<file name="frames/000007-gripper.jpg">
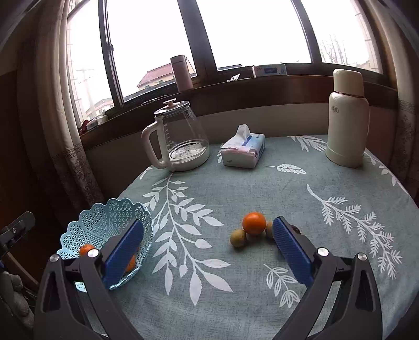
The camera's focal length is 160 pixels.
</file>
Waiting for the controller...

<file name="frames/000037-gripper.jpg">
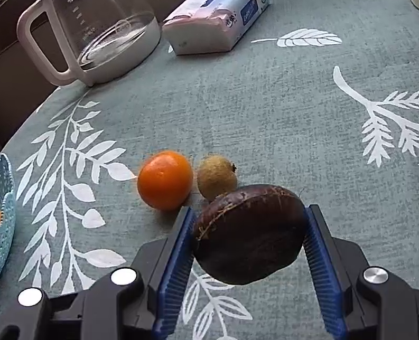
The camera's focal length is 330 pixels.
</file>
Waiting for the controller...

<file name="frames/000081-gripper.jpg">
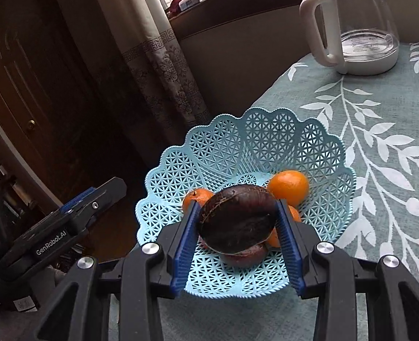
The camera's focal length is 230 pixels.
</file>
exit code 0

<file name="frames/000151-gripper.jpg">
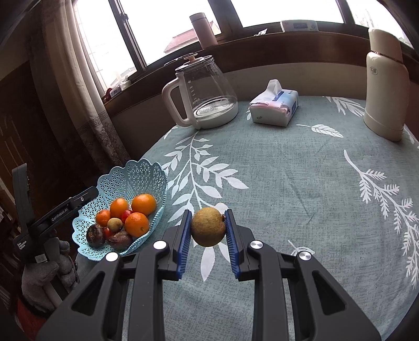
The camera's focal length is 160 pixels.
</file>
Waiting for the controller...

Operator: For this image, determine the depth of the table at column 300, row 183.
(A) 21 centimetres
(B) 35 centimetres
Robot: A
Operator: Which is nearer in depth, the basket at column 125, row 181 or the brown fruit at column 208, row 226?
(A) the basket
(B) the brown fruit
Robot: B
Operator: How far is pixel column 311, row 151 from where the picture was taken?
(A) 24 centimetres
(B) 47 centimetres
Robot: A
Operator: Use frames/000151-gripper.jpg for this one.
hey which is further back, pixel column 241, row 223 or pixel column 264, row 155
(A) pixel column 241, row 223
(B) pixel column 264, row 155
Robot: B
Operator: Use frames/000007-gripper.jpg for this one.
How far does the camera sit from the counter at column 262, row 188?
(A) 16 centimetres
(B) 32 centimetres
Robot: B
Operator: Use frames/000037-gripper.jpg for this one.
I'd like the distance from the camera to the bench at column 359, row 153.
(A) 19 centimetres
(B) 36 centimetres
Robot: A
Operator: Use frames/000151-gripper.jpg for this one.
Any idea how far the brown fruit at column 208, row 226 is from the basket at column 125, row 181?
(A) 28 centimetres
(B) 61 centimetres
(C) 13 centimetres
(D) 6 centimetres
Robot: A
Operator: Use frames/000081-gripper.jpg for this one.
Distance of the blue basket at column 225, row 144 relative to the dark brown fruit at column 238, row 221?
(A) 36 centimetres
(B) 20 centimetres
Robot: B
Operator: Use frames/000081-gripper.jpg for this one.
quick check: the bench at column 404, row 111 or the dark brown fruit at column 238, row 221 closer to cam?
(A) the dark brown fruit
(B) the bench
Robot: A
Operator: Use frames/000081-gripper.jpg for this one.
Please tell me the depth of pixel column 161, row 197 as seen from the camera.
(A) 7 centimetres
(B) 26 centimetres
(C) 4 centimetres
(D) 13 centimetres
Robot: B
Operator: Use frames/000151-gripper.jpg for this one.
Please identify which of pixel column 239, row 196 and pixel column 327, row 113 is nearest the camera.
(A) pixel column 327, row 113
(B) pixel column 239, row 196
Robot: B
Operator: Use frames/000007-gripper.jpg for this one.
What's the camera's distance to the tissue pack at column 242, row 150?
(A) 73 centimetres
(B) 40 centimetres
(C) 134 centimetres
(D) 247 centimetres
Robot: B
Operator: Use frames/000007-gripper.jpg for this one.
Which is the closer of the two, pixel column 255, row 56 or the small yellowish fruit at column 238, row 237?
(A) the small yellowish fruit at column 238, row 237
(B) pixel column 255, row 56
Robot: A
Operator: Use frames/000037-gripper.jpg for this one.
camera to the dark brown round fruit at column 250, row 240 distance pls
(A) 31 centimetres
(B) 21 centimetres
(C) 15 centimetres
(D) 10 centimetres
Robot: D
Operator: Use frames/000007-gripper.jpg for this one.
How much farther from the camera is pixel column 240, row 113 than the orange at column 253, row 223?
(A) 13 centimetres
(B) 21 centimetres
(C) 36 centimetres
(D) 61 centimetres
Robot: C
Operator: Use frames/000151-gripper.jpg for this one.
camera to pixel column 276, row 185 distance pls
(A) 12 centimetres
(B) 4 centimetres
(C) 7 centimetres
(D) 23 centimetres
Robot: D
